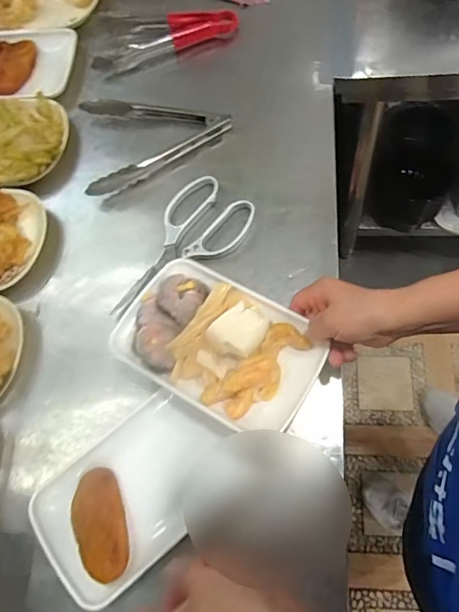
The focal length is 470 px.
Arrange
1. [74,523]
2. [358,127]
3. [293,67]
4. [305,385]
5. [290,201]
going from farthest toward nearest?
[358,127] > [293,67] > [290,201] > [74,523] > [305,385]

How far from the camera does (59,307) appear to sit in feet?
1.95

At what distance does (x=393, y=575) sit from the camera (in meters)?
1.12

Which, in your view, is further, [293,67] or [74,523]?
[293,67]

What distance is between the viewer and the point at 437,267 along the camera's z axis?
1.35m

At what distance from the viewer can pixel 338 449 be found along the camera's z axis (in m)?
0.50

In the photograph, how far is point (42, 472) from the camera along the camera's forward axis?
1.728 ft

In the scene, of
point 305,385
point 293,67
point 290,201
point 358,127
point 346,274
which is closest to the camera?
point 305,385

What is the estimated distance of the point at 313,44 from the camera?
0.72 m

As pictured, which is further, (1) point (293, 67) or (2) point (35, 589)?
(1) point (293, 67)

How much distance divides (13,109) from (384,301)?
1.948 ft

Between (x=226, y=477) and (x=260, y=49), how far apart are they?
0.63 metres

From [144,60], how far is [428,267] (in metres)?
0.99

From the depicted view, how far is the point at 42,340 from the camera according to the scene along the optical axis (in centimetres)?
58.8

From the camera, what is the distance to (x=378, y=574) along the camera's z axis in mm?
1119

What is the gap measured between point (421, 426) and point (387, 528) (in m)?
0.26

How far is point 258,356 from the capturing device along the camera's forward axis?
473 millimetres

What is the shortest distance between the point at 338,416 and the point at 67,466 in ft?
0.96

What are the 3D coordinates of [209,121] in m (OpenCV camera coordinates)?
(-0.025, -0.254, 0.643)

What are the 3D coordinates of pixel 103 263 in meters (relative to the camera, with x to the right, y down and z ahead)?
(-0.155, -0.055, 0.613)

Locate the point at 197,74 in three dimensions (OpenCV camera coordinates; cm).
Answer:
(-4.8, -37.2, 74.7)

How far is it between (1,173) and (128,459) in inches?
16.55
